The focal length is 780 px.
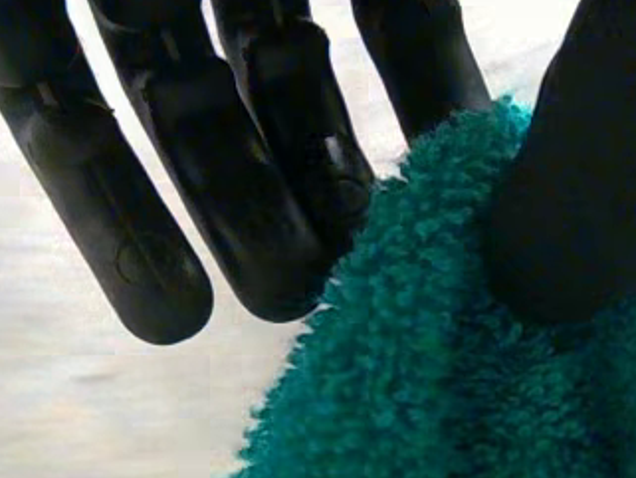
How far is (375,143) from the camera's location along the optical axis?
2.339 ft

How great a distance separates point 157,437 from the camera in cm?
56.8

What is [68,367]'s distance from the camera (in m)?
0.573

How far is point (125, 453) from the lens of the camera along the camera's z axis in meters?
0.558

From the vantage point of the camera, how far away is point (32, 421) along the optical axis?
0.552 metres

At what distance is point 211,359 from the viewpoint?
1.968 feet

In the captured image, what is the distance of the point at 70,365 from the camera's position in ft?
1.883

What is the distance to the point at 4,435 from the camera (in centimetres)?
54.5

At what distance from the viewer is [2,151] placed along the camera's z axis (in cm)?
62.6
